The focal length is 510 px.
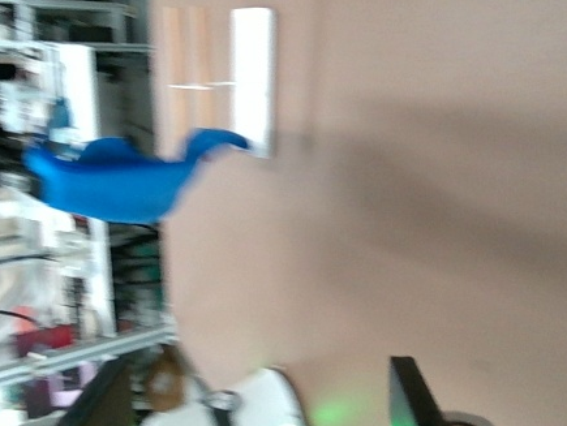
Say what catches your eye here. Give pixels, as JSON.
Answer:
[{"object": "blue towel", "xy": [127, 181]}]

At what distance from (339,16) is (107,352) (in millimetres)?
1208

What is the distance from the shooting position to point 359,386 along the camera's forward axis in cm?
69.7

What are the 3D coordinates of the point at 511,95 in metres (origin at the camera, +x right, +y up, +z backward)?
(0.200, 0.103, -0.433)

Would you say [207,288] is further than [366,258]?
Yes

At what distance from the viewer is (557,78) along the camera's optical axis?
39.5cm

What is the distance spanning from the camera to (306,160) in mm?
733

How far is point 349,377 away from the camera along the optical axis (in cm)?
71.3

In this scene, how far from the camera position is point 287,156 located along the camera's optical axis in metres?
0.779

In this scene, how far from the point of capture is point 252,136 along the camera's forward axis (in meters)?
0.854

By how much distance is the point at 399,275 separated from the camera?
0.596 m

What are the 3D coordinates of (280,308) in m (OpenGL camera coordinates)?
(-0.004, -0.160, -0.865)

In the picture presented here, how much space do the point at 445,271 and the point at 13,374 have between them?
1199mm

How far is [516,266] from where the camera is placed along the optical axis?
0.457 metres

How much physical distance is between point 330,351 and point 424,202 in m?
0.306

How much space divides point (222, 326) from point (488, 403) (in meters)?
0.695

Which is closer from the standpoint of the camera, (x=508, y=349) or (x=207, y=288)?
(x=508, y=349)

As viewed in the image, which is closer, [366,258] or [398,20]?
[398,20]
